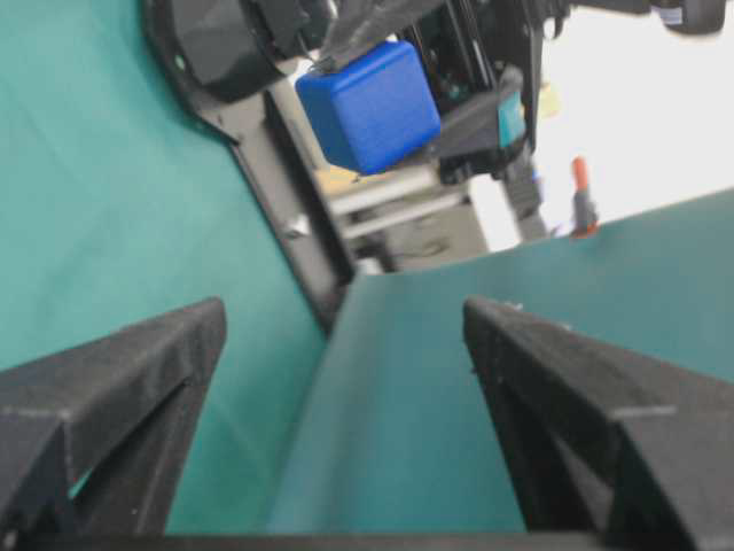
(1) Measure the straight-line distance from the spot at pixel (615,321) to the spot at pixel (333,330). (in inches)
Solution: 12.7
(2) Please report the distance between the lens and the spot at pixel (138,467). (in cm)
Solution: 12.3
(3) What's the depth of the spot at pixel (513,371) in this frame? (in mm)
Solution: 126
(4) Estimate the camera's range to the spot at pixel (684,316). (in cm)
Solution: 70.2
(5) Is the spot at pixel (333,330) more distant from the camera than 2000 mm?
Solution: No
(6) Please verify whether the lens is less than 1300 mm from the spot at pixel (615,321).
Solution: Yes
